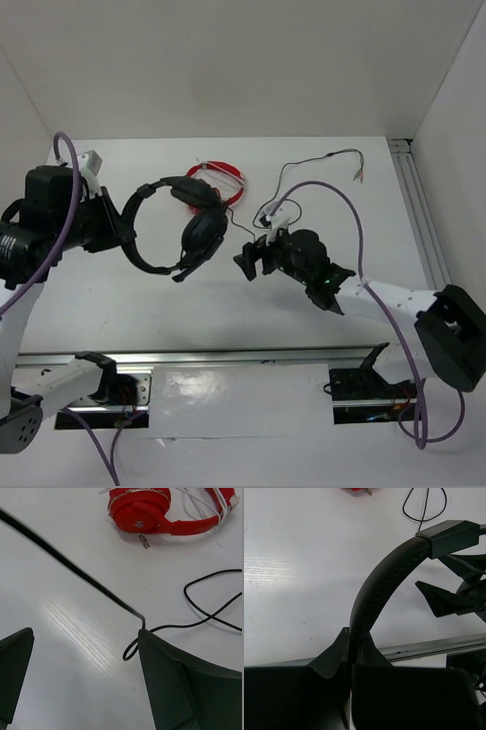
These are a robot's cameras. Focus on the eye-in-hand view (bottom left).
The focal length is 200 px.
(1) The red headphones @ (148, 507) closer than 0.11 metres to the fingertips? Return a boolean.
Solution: false
